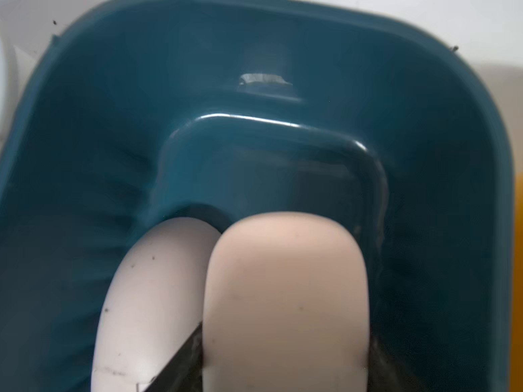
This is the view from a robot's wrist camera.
Q1. gripper too close to the blue bin at pixel x=218, y=111. which way should it move sideways, left or right?
A1. right

Q2. Does a forward move of 0.1 meters take the gripper's fingertips past the blue bin at pixel x=218, y=111? Write 1 for yes and 0 for no.
A2. 1

